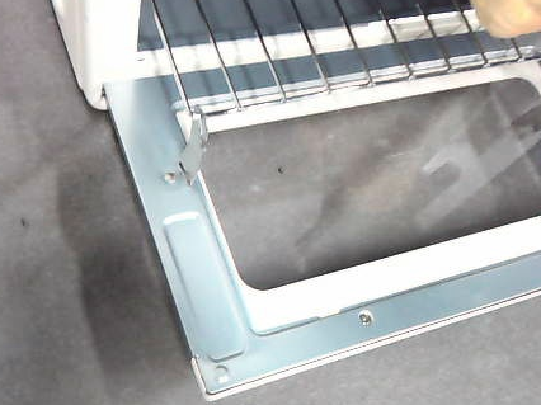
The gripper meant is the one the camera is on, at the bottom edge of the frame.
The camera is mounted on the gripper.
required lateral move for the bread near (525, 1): Right.
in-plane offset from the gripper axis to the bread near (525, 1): 13.7 cm right and 10.3 cm up.
